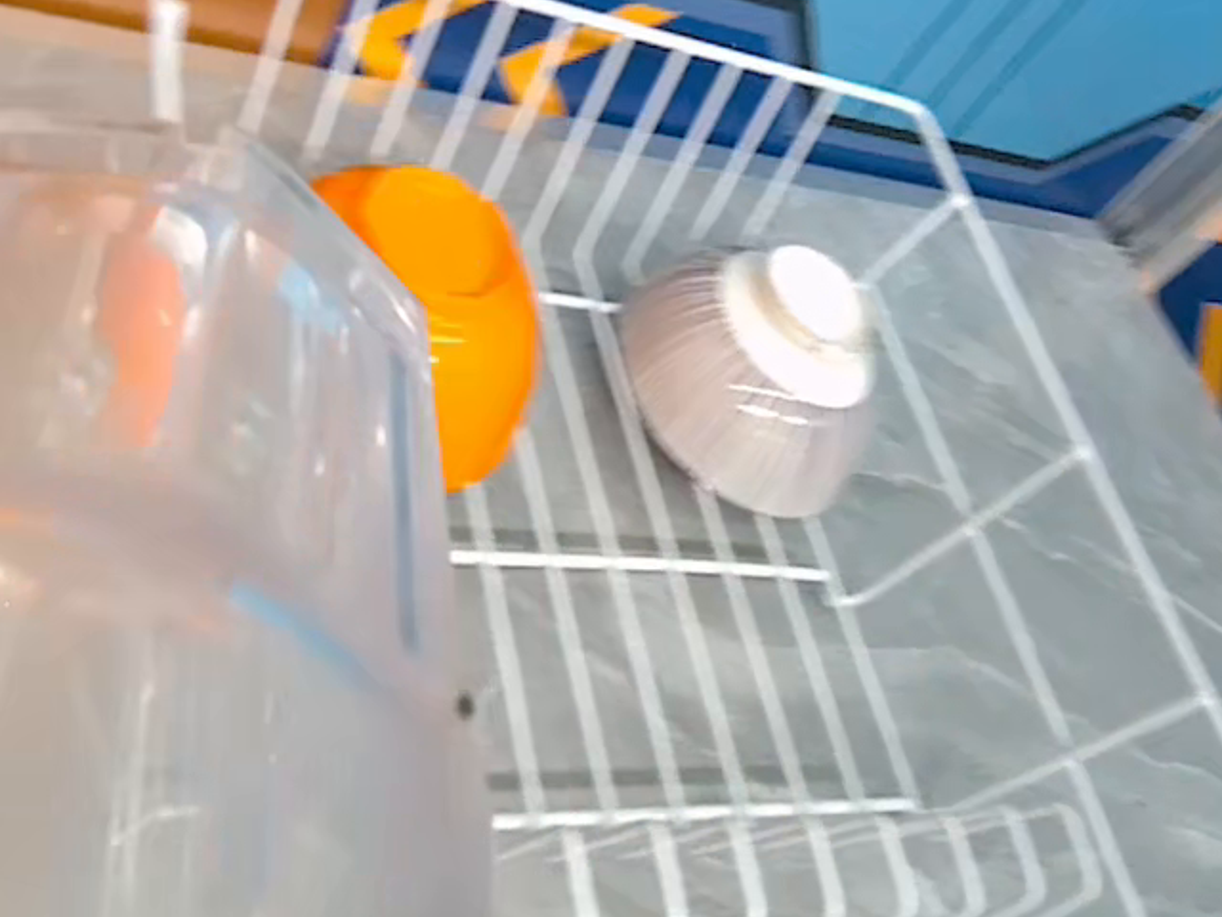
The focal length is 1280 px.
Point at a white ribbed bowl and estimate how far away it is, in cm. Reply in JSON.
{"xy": [749, 329], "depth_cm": 49.2}
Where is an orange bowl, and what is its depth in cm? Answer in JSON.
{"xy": [443, 241], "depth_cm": 41.6}
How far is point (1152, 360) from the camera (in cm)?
75.6
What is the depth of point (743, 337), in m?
0.491
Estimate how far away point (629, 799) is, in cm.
42.0
